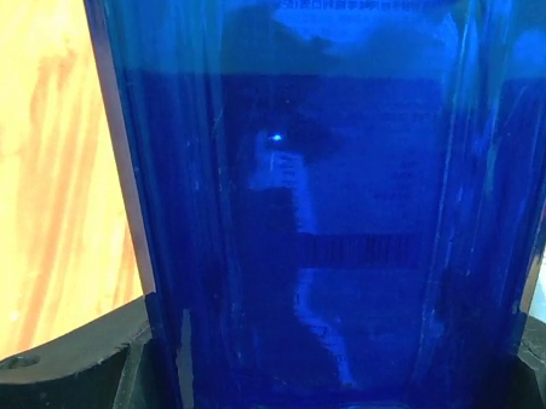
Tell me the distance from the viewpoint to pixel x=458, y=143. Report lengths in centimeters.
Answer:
Somewhere near 6.7 cm.
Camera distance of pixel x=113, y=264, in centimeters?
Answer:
Pixel x=113, y=264 sits about 46.3 cm away.
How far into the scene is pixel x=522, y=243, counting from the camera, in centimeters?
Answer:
It's about 7.3 cm away.
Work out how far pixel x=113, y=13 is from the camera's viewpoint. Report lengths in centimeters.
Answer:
I'd say 6.5 cm.
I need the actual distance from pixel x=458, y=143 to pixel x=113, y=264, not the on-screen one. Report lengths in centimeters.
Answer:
The distance is about 43.1 cm.
